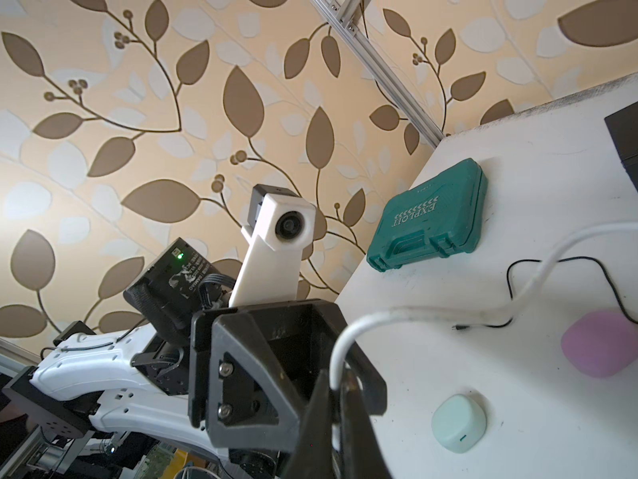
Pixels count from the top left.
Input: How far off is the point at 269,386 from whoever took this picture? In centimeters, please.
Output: 13.9
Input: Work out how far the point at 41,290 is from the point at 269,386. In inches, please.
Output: 28.3
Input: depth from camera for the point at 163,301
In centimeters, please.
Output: 24.1
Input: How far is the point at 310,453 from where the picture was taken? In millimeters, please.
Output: 66
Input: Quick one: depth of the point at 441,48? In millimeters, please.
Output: 603
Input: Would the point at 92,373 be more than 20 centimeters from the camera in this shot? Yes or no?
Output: yes
